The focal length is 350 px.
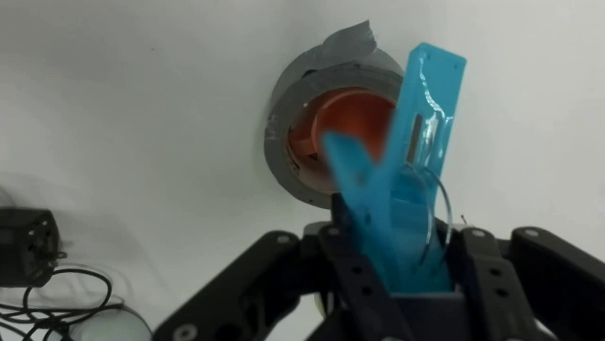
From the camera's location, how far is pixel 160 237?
0.331 m

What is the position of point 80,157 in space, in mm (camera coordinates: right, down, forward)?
(-181, -11, 283)

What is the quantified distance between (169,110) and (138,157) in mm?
54

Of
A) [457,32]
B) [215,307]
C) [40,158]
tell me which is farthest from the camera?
[40,158]

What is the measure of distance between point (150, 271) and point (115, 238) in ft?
0.168

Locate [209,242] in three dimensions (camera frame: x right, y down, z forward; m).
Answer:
(-0.090, 0.068, 0.333)

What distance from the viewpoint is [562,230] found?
31.5 centimetres

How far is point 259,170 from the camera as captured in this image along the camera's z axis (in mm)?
286

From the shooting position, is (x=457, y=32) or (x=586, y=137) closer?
(x=457, y=32)

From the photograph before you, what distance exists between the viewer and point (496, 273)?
0.315 feet

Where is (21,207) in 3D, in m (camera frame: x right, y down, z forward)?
(-0.254, 0.033, 0.314)

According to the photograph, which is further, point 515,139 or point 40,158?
point 40,158

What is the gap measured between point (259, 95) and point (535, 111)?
19.9 centimetres

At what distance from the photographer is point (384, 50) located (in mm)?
228

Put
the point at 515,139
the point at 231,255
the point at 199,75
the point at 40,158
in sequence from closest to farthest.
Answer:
the point at 199,75
the point at 515,139
the point at 40,158
the point at 231,255

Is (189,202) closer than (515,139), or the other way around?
(515,139)

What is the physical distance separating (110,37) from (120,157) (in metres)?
0.095

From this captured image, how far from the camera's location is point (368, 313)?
7.9 centimetres

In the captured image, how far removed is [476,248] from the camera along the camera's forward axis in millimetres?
111

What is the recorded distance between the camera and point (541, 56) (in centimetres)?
22.9

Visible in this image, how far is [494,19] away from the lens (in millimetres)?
217

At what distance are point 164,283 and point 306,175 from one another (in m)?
0.237

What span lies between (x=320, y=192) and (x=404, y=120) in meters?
0.095
